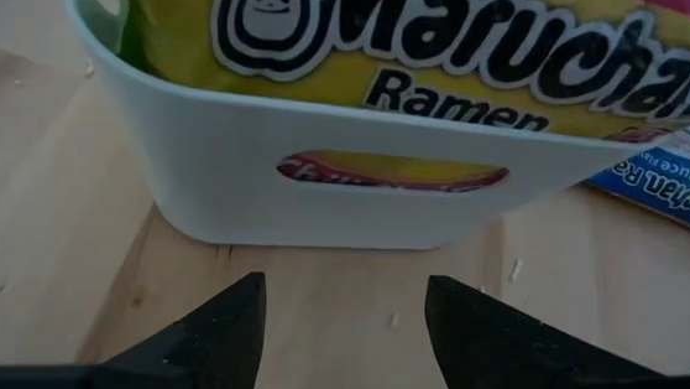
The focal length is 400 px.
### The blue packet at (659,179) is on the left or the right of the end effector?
right

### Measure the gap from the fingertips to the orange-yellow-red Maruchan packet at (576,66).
7.1 centimeters

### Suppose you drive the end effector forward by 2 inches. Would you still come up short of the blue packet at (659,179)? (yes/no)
yes

